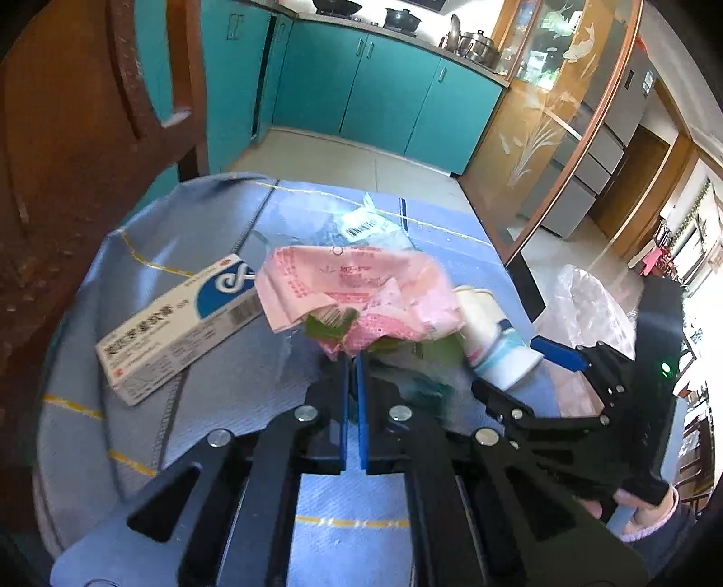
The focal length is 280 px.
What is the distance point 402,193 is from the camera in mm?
1327

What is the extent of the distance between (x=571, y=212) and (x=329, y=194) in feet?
7.073

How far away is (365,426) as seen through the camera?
0.076 metres

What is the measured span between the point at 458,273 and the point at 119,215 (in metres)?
0.317

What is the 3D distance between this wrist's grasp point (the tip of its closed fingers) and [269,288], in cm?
5.8

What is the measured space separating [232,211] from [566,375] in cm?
38.0

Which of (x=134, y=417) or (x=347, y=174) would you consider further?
(x=347, y=174)

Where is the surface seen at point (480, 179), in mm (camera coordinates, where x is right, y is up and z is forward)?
(783, 666, 1450)

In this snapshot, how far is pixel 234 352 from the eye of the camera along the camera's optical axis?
176mm

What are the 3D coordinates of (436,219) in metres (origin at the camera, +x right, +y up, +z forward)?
(0.114, 0.094, 0.348)

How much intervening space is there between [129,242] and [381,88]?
1591 millimetres

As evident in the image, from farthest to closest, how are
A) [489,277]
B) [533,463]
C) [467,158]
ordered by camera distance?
[467,158], [489,277], [533,463]

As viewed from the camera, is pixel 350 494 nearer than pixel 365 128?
Yes

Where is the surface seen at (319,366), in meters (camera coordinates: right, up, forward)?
(-0.021, -0.053, 0.186)

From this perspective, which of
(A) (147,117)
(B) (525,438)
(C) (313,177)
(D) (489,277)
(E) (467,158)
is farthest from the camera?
(E) (467,158)

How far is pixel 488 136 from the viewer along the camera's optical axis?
1.366 meters

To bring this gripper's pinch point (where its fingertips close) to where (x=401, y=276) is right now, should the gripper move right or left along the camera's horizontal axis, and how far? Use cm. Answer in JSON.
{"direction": "right", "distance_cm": 3.0}

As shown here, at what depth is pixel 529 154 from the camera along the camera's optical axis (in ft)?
3.302

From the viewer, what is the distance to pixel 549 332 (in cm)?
23.7

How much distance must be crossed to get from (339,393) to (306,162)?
140.0 centimetres

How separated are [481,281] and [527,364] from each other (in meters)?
0.133

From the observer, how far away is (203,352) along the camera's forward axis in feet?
0.547

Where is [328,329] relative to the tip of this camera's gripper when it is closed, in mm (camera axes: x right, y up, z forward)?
(-11, 15, 6)

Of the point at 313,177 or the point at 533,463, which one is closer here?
the point at 533,463

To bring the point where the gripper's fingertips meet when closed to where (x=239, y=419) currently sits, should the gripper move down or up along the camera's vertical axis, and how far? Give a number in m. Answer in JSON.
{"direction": "down", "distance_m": 0.045}

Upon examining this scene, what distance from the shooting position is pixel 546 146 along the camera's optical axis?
34.65 inches

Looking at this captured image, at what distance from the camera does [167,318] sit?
155 millimetres
